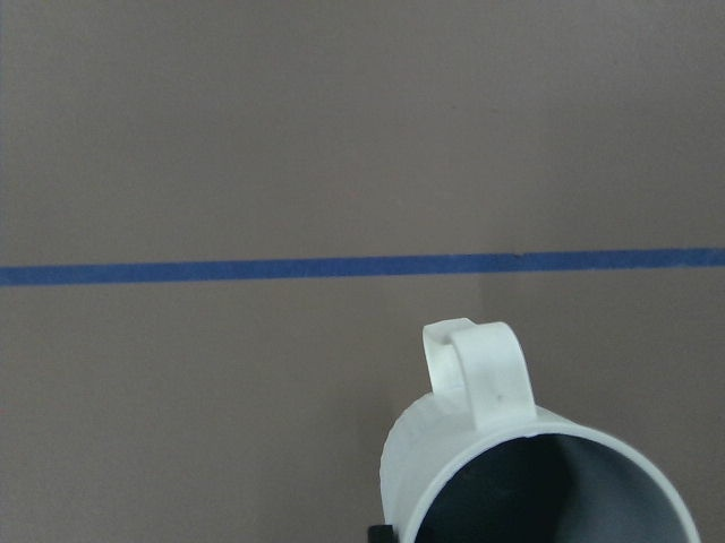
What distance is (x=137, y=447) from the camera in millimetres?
262

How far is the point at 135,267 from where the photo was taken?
0.869 feet

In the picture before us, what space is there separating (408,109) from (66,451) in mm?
243

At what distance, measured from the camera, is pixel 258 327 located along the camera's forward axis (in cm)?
26.5

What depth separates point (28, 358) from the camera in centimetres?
26.2

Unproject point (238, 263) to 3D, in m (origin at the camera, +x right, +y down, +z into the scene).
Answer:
(-0.063, -0.006, 0.266)

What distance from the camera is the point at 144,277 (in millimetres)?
265

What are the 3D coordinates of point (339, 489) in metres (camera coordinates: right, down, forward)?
(-0.012, 0.107, 0.262)

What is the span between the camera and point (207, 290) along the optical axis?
0.869 ft

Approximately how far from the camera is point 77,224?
0.265 meters

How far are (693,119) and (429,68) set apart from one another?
0.455 ft

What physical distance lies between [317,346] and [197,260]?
74 mm

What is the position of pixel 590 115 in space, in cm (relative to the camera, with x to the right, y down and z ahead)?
(11.7, -8.2, 27.0)

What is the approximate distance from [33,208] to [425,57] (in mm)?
213

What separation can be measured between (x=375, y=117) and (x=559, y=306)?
134 millimetres

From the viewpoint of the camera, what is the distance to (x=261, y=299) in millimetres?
265

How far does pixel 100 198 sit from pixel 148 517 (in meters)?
0.161

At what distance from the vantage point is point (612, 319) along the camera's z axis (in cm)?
26.6
